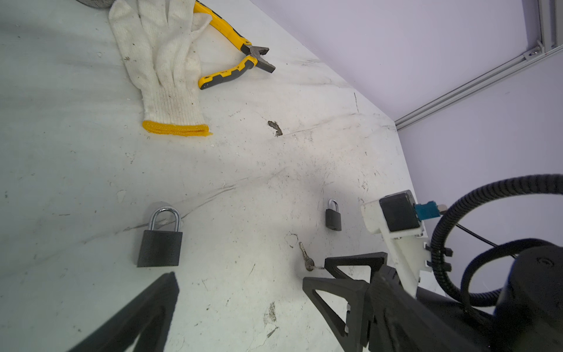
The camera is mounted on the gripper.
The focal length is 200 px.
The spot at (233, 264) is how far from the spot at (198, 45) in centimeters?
28.3
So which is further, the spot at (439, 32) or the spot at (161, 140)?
spot at (439, 32)
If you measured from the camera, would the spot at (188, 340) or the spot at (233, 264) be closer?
spot at (188, 340)
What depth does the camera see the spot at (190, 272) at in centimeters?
19.3
